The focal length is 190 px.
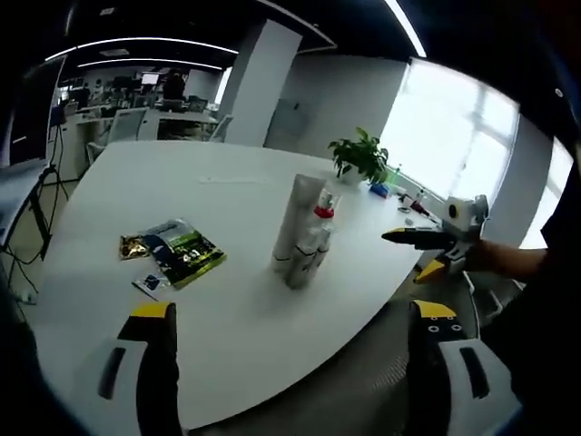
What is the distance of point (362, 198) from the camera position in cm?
99.9

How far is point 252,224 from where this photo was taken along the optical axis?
459mm

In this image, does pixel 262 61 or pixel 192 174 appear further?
pixel 262 61

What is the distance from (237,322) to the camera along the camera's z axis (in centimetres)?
23.7

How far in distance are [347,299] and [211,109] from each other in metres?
5.695

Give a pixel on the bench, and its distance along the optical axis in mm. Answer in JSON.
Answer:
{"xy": [245, 309], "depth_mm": 262}

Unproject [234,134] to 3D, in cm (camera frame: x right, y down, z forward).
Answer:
(-96.3, -133.6, 280.4)

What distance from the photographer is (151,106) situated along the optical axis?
2.227 meters

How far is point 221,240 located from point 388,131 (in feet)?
8.781

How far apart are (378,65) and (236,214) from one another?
10.651 ft

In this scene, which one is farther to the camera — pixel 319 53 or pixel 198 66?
pixel 198 66

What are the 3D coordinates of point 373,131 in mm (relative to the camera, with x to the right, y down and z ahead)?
(1144, -1237, 2393)

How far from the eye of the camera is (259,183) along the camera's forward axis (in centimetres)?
69.1

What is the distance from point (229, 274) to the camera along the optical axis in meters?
0.308

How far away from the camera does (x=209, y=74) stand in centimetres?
421.0

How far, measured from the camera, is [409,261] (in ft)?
1.811

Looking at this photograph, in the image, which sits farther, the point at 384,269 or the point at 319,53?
the point at 319,53

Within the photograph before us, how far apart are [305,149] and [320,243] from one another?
3292 mm
